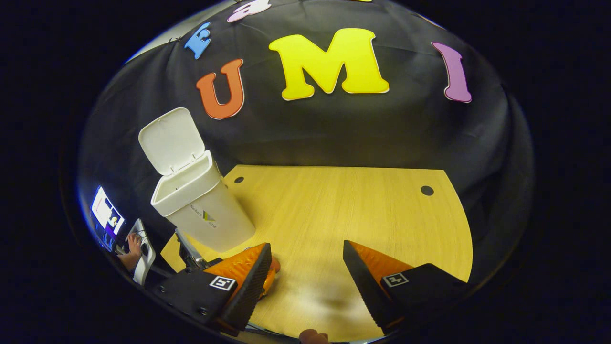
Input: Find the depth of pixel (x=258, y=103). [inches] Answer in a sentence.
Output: The distance between the lens and pixel (x=258, y=103) is 20.3 inches.
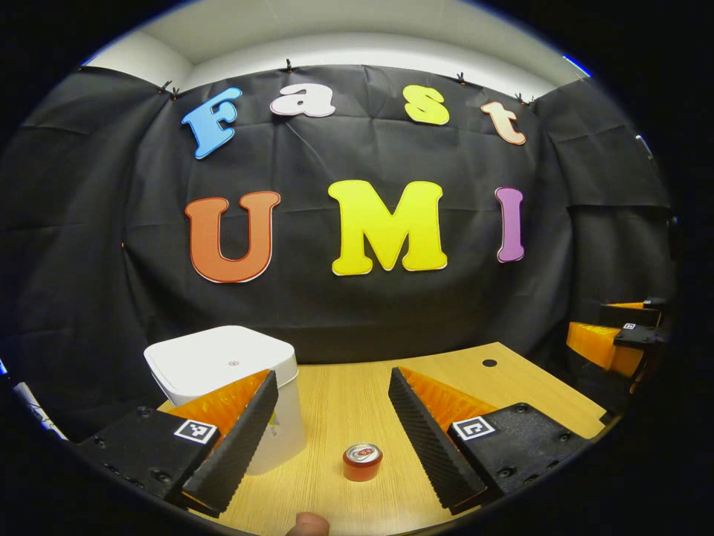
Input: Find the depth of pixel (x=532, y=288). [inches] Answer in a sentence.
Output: The distance between the lens and pixel (x=532, y=288) is 28.8 inches.
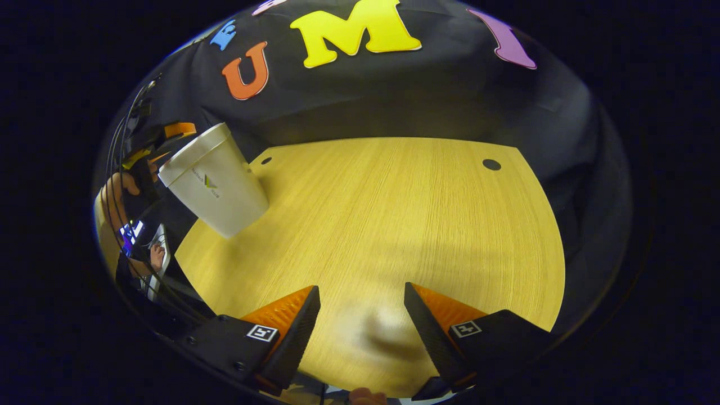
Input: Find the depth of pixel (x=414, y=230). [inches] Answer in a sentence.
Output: The distance between the lens and pixel (x=414, y=230) is 12.7 inches.
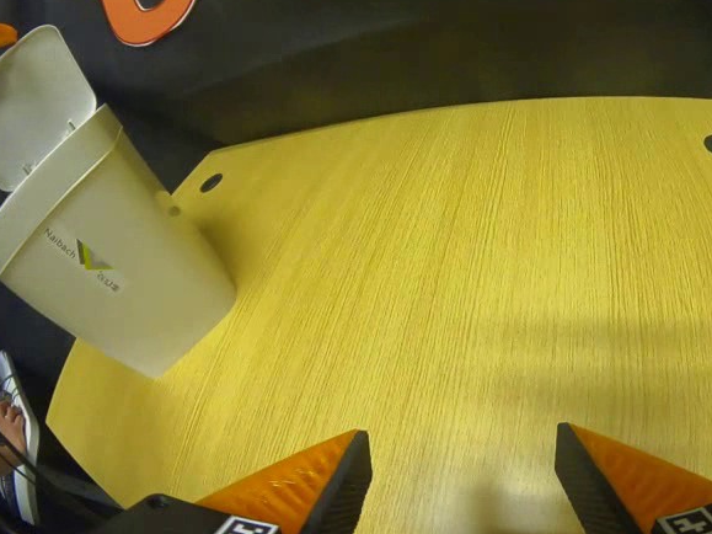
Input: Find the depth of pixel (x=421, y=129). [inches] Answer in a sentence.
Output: The distance between the lens and pixel (x=421, y=129) is 21.3 inches.
